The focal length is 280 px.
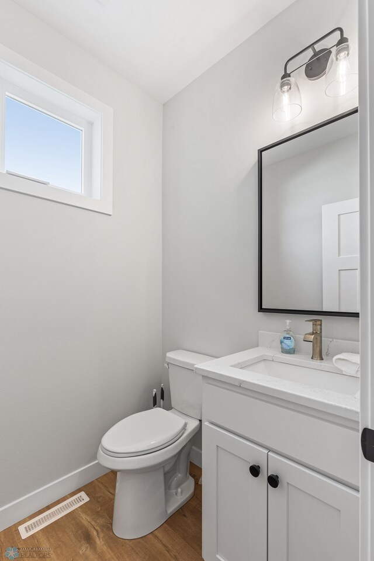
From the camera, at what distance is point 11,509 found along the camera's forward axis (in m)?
1.36

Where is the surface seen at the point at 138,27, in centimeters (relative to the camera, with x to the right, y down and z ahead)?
(-26, -136, 152)

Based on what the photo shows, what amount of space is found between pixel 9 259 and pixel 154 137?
1.35 metres

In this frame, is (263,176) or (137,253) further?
(137,253)

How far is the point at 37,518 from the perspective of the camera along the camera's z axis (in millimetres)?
1406

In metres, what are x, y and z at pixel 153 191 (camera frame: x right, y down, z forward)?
(-0.24, -0.66, 2.09)

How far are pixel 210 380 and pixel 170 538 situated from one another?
0.82 meters

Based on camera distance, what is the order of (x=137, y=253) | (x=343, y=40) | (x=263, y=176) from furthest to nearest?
(x=137, y=253), (x=263, y=176), (x=343, y=40)

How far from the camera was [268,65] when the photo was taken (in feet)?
4.79

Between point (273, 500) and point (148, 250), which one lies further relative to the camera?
point (148, 250)

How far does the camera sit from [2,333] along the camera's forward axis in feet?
4.45

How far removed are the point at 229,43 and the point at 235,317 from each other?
1559 mm

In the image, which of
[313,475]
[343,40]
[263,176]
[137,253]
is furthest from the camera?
[137,253]

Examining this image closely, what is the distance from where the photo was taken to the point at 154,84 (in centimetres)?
194

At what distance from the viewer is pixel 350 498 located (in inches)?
28.8

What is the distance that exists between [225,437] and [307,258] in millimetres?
848

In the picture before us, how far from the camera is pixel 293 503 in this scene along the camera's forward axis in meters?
0.85

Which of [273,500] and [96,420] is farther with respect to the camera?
[96,420]

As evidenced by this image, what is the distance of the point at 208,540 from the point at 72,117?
227cm

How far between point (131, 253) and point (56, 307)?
0.61 metres

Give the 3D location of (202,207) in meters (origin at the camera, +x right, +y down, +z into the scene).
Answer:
(0.10, -0.47, 1.82)

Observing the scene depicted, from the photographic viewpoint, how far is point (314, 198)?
1289 mm

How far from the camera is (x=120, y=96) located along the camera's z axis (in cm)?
186
